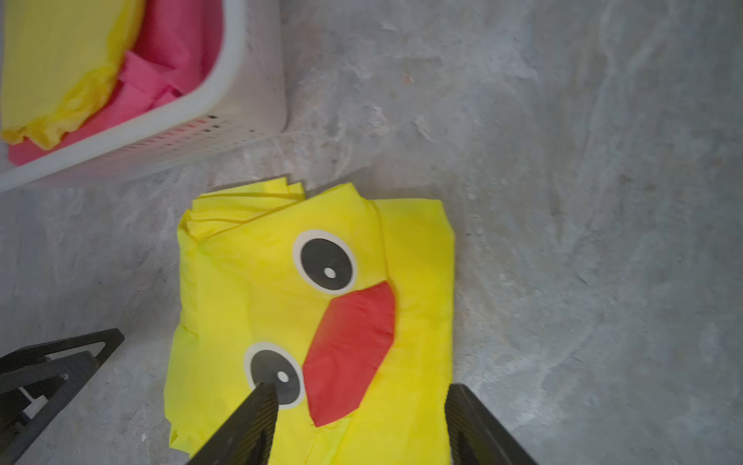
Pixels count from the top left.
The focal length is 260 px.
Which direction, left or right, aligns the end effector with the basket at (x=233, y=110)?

Left

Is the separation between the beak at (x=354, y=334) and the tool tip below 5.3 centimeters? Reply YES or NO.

NO

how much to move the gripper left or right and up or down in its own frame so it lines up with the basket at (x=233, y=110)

86 millimeters to the left, then 84 millimeters up

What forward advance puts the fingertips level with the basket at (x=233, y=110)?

125 millimeters

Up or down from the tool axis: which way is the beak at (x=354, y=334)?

Down

